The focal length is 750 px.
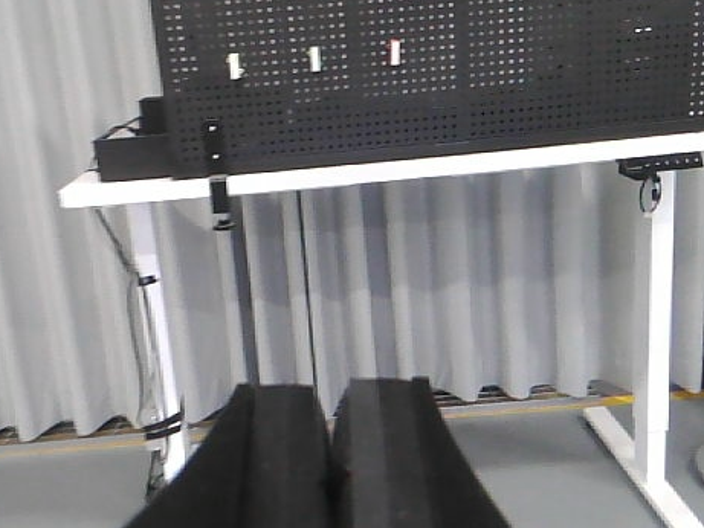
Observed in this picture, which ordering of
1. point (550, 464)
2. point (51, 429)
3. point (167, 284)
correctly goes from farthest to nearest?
point (51, 429), point (167, 284), point (550, 464)

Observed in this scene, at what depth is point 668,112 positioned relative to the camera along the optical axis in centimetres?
126.0

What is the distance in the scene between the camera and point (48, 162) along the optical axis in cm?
189.4

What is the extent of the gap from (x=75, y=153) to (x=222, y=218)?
2.967ft

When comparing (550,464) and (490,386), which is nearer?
(550,464)

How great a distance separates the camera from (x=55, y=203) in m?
1.90

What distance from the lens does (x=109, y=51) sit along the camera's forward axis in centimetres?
186.7

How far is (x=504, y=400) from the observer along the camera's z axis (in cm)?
215.7

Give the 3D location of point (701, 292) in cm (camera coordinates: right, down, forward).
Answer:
(93.5, 7.5, 207.1)

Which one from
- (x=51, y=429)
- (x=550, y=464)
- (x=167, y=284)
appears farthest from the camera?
(x=51, y=429)

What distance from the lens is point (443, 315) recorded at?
2.10 m

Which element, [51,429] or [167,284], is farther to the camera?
[51,429]

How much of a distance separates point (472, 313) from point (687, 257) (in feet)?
1.92

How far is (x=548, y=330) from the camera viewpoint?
2.15 m

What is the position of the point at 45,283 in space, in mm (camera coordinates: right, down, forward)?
(-809, 50, 1977)

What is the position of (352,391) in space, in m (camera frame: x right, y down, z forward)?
(0.000, 0.019, 0.111)

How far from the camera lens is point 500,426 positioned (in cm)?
205.4

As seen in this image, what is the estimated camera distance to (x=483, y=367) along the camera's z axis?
7.114 feet

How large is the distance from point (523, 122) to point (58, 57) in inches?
47.91

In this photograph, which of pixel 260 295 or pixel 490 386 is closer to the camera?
pixel 260 295

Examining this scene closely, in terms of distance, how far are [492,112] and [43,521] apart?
1.35m

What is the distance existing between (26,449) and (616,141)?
5.544 feet

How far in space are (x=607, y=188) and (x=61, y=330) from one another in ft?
4.89
